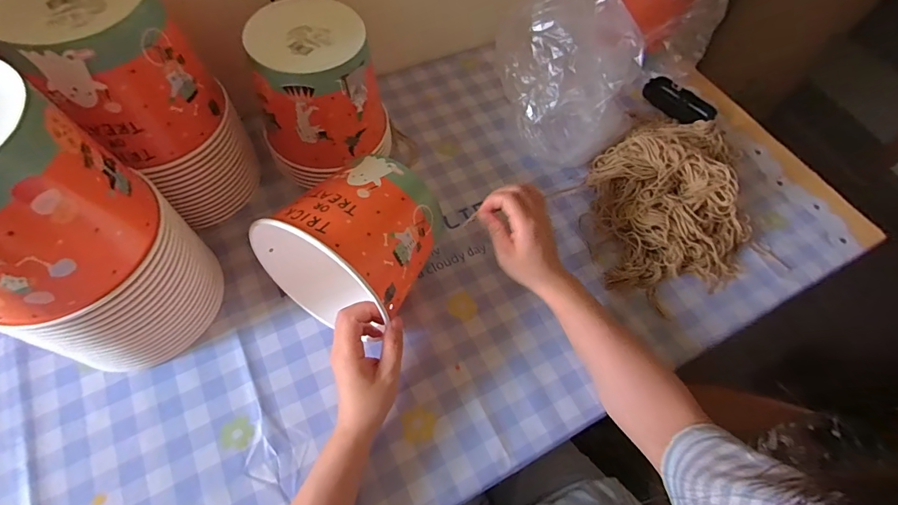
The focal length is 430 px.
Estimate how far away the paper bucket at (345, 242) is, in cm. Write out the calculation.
Opposite edges: (281, 290), (436, 199)
Physical span ≈ 18.6 cm
Span in the image = √((436 − 281)² + (290 − 199)²) = 180 px
Depth = focal length × physical span ÷ span in the image = 430 × 18.6 ÷ 180 = 44.4 cm
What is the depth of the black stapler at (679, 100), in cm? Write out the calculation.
Opposite edges: (647, 82), (713, 120)
Physical span ≈ 12.0 cm
Span in the image = √((713 − 647)² + (120 − 82)²) = 76 px
Depth = focal length × physical span ÷ span in the image = 430 × 12.0 ÷ 76 = 67.9 cm
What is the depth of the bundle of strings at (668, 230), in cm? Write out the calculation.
Opposite edges: (665, 122), (665, 315)
Physical span ≈ 25.0 cm
Span in the image = 315 − 122 = 193 px
Depth = focal length × physical span ÷ span in the image = 430 × 25.0 ÷ 193 = 55.7 cm
